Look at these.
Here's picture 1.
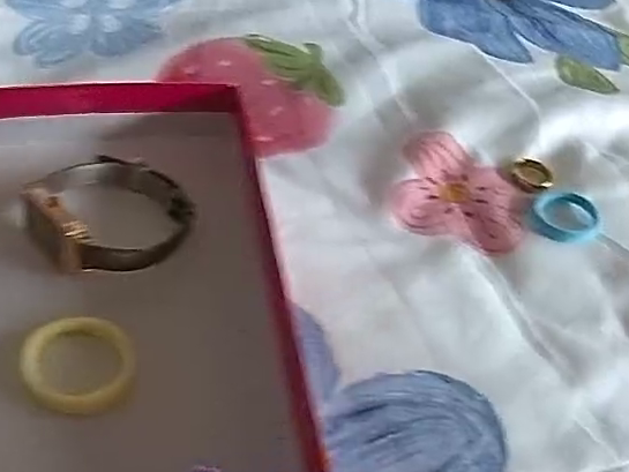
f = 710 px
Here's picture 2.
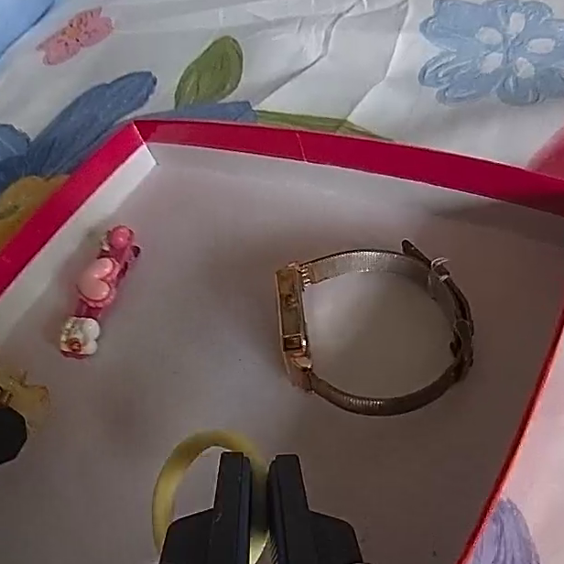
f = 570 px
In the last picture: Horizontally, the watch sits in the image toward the right.
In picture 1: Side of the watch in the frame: left.
